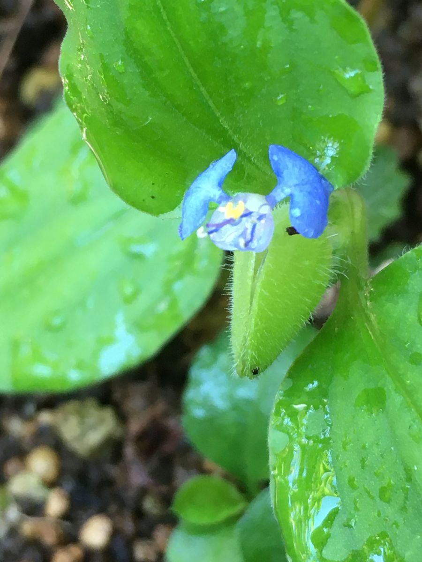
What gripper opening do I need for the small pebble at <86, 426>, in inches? 0.4 in.
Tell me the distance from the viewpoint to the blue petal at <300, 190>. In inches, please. 3.2 in.
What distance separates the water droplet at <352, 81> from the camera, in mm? 89 mm.
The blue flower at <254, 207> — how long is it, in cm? 1.3 cm.
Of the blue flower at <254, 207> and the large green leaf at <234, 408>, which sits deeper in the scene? The large green leaf.
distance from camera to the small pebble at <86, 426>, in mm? 144 mm.
